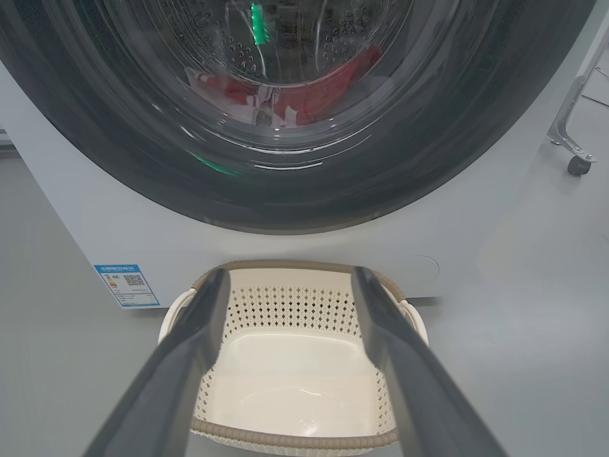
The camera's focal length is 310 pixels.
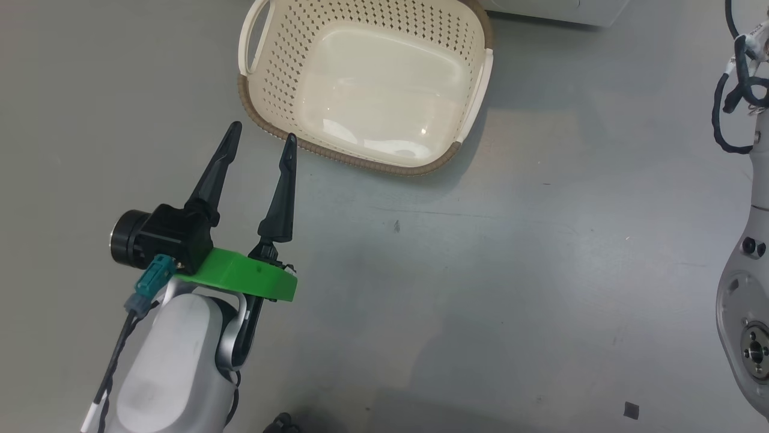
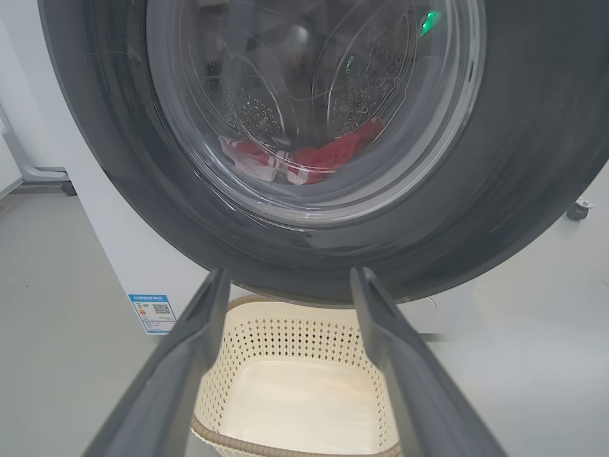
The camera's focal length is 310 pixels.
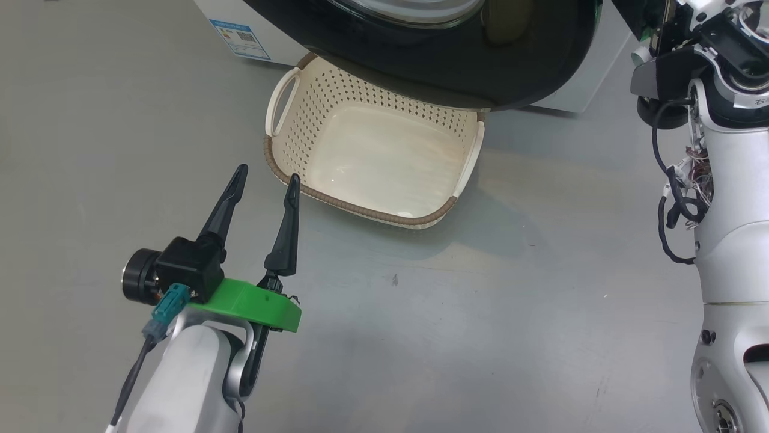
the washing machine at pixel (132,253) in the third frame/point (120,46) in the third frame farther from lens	the washing machine at pixel (132,253) in the third frame
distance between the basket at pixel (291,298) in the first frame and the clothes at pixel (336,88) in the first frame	27.2 centimetres
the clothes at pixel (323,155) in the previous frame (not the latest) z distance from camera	39.1 centimetres
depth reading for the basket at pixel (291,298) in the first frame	43.7 centimetres
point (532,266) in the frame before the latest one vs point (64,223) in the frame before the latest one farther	point (532,266) in the frame before the latest one
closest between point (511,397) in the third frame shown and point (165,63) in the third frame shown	point (165,63) in the third frame shown
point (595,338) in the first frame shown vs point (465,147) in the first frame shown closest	point (465,147) in the first frame shown
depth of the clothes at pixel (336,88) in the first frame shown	33.4 centimetres
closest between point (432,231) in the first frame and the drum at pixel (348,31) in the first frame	the drum at pixel (348,31) in the first frame
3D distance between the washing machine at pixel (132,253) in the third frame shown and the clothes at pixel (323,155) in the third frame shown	28.8 centimetres
